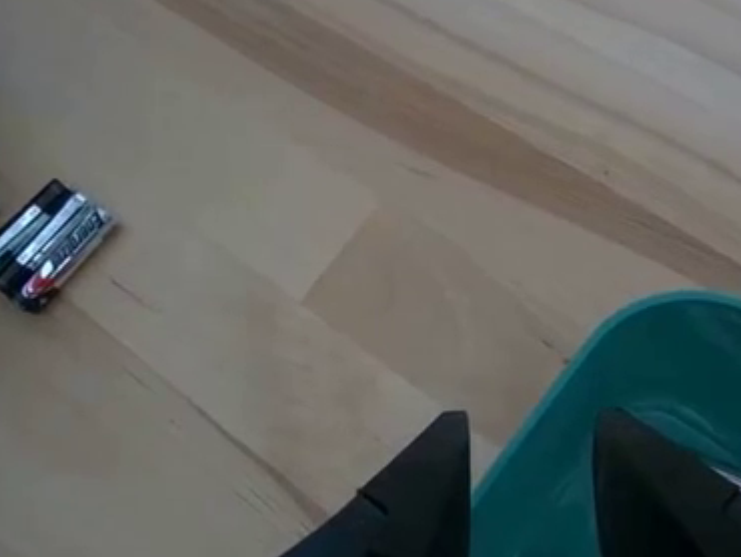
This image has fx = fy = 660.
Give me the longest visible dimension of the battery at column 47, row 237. 4.2 cm
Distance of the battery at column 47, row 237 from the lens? 22.7 cm
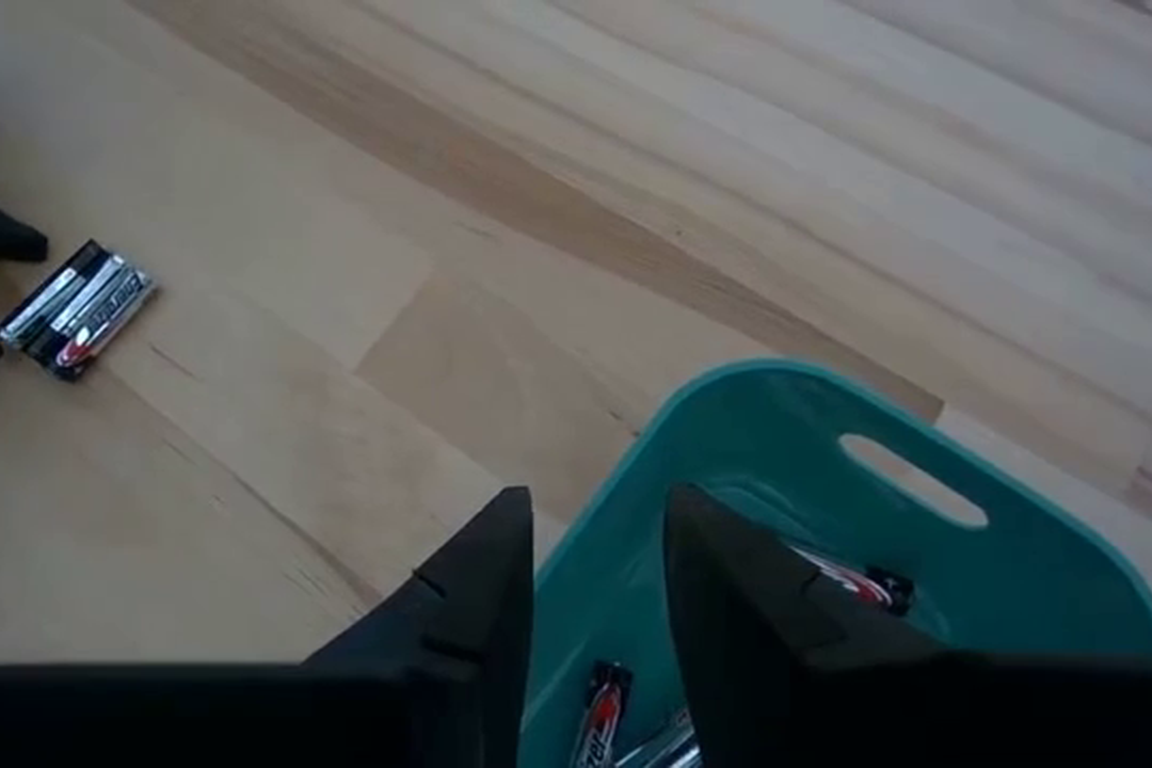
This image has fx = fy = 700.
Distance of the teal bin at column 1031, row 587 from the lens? 14.5 cm
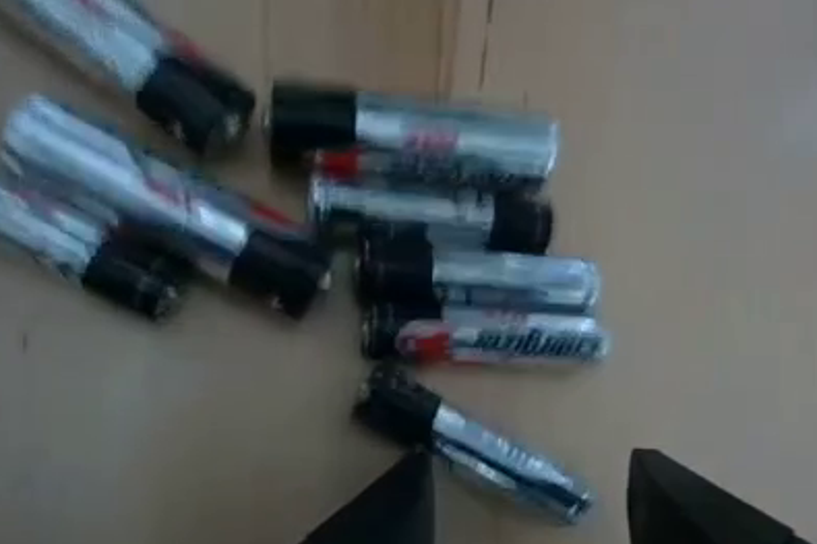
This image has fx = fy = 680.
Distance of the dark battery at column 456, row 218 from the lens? 11.5 cm
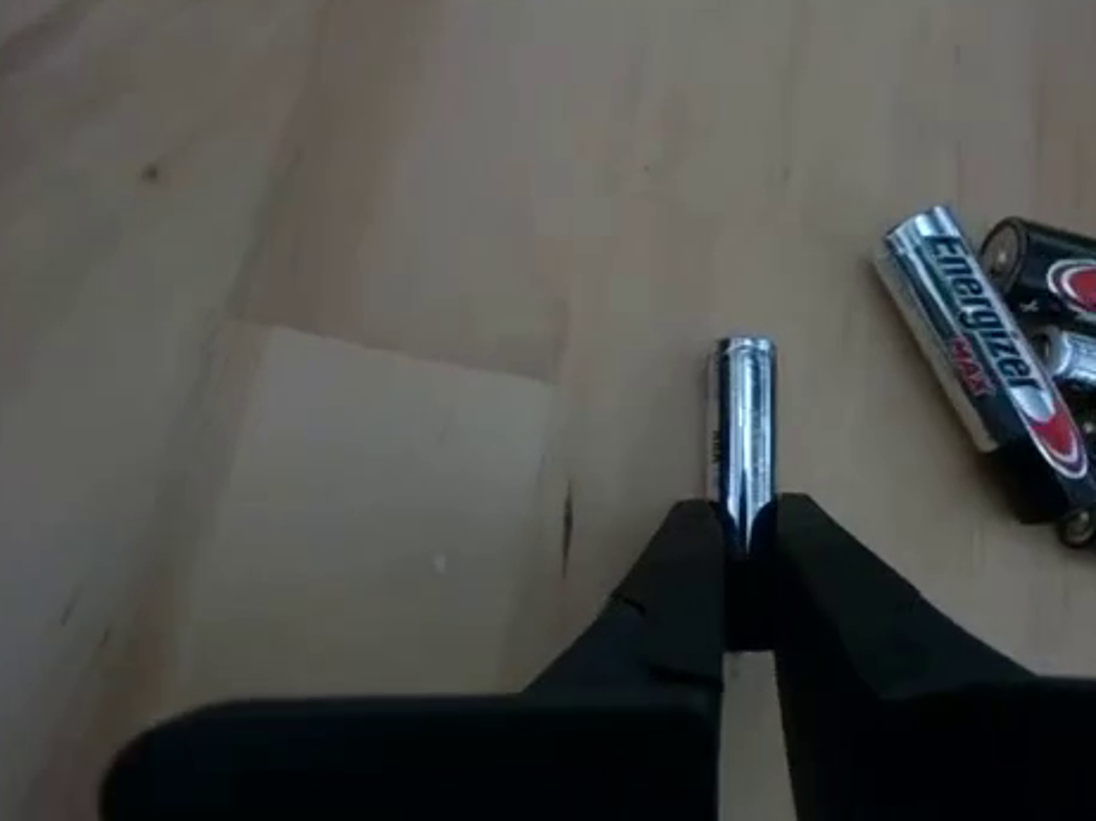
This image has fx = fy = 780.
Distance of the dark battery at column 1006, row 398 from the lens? 10.9 cm
